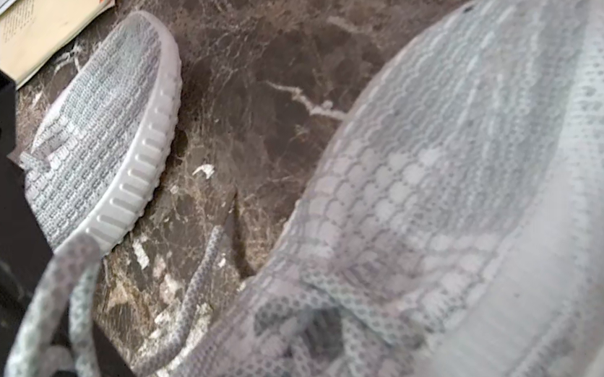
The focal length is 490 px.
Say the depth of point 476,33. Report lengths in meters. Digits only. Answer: 0.161
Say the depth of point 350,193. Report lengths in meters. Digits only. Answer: 0.152
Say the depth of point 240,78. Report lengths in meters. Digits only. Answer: 0.242
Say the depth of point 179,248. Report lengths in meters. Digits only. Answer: 0.220
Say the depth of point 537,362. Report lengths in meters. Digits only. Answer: 0.119
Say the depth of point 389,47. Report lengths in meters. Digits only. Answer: 0.208
